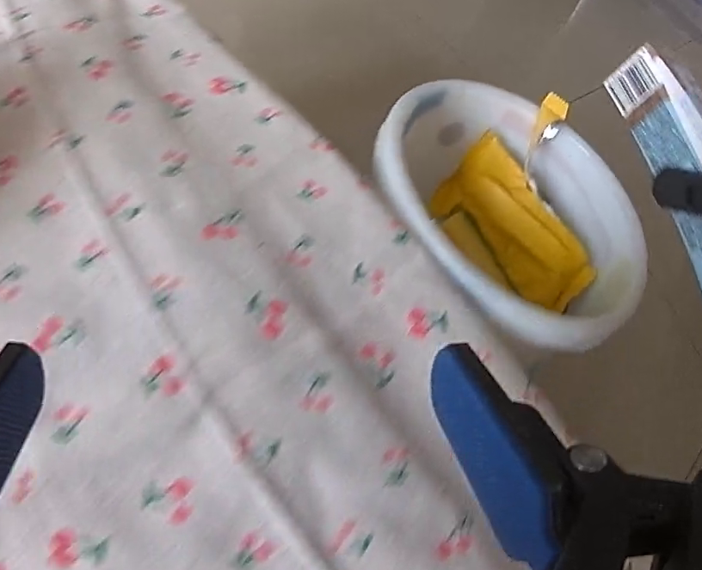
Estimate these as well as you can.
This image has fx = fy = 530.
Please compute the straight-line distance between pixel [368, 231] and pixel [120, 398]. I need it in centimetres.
12.6 cm.

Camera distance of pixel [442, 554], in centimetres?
17.3 cm.

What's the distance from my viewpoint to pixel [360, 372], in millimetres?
199 mm.

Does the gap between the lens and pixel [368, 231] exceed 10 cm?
Yes.

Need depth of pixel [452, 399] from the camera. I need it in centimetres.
11.2 cm.

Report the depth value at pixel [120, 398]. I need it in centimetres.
16.3 cm.

